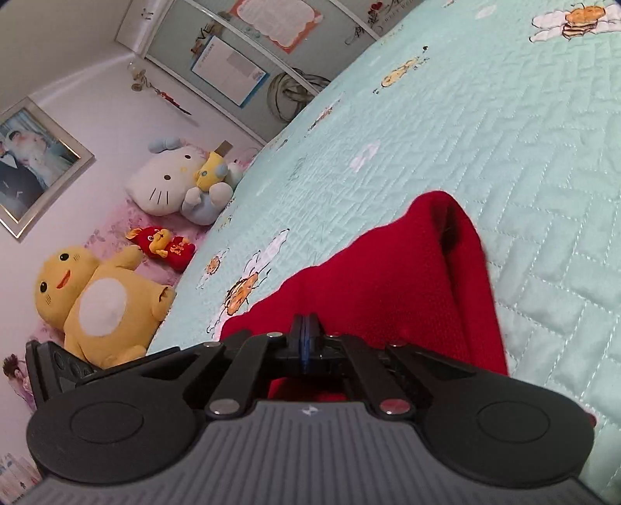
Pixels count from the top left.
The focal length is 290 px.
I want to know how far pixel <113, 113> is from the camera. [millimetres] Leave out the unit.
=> 1577
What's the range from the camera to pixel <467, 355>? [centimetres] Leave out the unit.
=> 8.5
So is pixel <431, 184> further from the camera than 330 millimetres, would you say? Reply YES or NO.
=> NO
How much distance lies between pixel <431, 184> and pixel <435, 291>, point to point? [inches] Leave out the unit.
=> 4.3
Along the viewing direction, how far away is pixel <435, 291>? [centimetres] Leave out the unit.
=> 10.1
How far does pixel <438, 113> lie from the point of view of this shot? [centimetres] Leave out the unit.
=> 23.3
